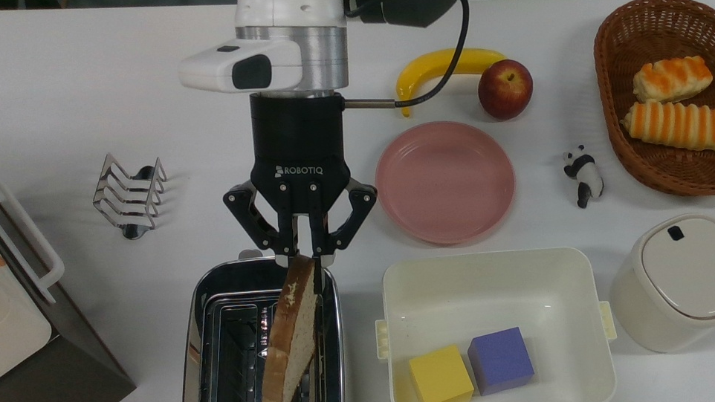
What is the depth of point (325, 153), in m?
0.537
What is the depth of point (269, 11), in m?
0.490
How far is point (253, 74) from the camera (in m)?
0.481
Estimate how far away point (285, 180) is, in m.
0.556
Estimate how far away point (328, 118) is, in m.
0.533
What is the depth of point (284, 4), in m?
0.489
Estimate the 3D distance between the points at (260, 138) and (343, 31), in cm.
10.7
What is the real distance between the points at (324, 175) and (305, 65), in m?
0.097
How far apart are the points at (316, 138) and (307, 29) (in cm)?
8.3
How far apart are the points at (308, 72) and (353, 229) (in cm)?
13.9
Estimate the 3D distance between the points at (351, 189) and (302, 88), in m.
0.097
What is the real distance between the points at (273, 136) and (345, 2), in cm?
14.3
